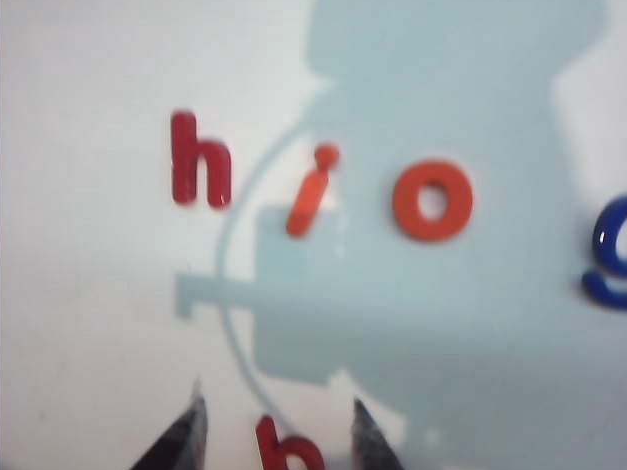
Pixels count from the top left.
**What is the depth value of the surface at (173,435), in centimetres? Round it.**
approx. 8 cm

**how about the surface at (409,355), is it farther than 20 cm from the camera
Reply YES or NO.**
NO

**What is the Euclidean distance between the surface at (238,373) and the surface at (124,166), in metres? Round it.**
approx. 0.09 m

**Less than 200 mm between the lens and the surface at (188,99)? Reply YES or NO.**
YES

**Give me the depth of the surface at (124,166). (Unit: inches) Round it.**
approx. 7 in

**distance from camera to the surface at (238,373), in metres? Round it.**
approx. 0.18 m

